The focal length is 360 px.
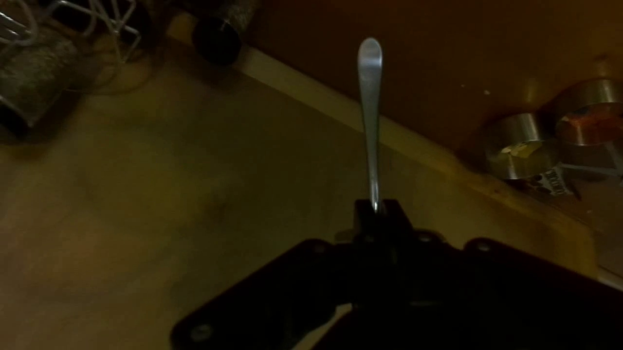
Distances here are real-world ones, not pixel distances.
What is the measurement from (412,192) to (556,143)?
0.596 ft

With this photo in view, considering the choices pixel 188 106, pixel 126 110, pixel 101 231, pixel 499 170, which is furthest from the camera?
pixel 499 170

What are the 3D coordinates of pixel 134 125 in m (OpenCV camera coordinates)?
(-0.172, -0.050, 0.343)

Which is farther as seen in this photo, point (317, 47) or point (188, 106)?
point (317, 47)

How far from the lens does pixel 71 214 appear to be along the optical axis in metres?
0.299

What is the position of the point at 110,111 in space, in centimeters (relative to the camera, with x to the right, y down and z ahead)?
(-19.1, -6.2, 33.7)

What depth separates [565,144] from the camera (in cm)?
42.5

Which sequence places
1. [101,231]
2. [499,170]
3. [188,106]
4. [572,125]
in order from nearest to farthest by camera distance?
1. [101,231]
2. [188,106]
3. [572,125]
4. [499,170]

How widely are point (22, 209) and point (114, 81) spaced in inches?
5.47

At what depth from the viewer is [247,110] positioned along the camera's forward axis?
1.318 ft

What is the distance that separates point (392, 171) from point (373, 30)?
0.571 ft

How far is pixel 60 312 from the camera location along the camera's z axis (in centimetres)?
27.6

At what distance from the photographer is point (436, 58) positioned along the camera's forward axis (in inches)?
15.56

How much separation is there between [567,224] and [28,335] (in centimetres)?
71.2

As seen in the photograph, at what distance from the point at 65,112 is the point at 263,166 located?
18.6 cm

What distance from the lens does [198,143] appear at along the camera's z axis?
1.197 feet

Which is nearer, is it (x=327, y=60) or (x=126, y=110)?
(x=126, y=110)

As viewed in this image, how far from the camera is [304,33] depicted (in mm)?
407

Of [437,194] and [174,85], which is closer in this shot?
[174,85]

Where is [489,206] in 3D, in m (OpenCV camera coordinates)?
(0.259, 0.043, 0.525)

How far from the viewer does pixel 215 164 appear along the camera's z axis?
0.366m

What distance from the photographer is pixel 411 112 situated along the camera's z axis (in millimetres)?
475

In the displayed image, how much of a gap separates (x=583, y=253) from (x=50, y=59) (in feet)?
2.449
